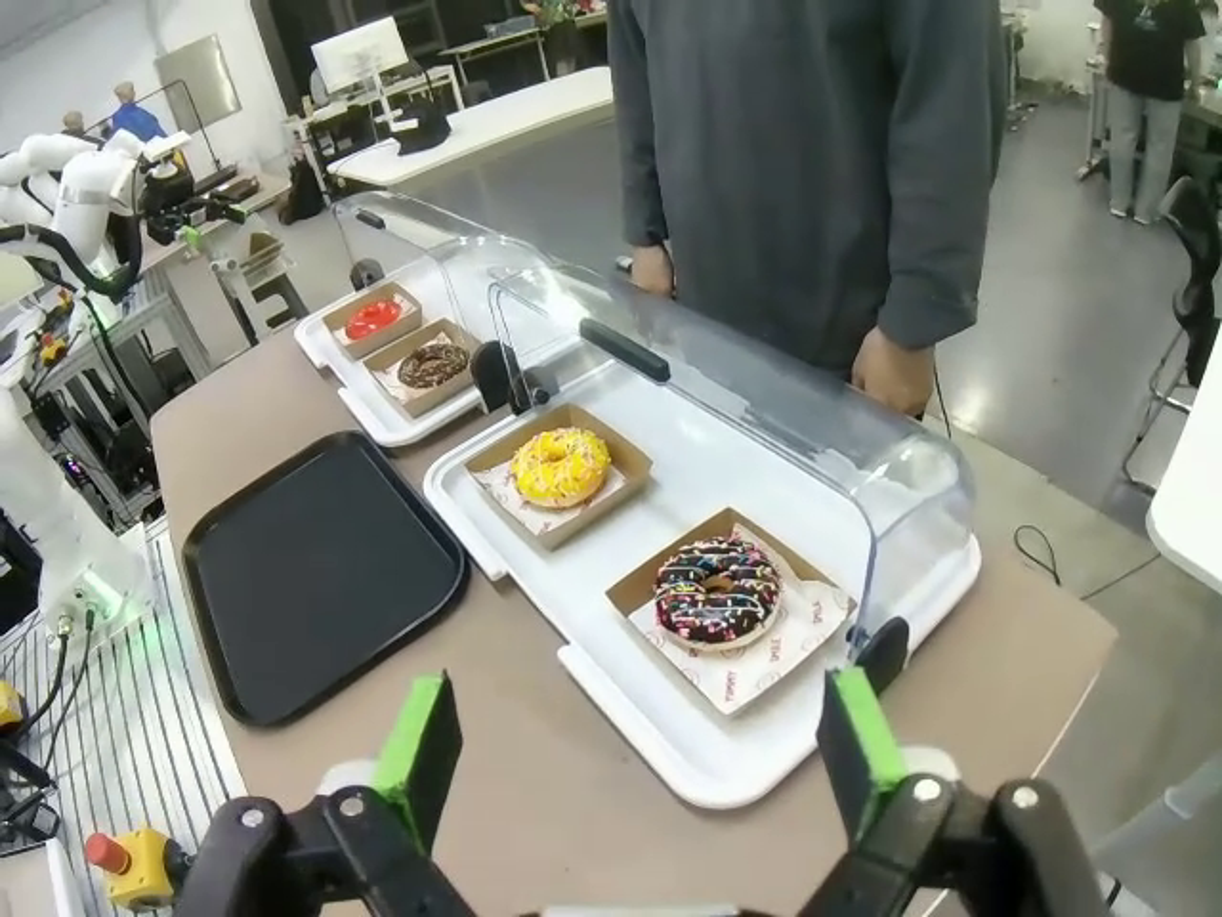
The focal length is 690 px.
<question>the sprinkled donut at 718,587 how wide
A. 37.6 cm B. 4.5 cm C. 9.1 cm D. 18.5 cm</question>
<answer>C.</answer>
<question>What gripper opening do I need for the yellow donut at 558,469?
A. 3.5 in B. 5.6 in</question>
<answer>A.</answer>
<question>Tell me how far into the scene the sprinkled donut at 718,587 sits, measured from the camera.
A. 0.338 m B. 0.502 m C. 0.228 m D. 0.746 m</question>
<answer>B.</answer>
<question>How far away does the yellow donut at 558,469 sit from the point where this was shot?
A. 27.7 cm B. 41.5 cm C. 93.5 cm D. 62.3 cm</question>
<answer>D.</answer>
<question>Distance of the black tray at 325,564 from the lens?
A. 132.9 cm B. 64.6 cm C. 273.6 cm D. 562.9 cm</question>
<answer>B.</answer>
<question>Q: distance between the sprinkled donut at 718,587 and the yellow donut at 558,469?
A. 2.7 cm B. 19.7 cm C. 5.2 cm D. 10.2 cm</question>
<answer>B.</answer>
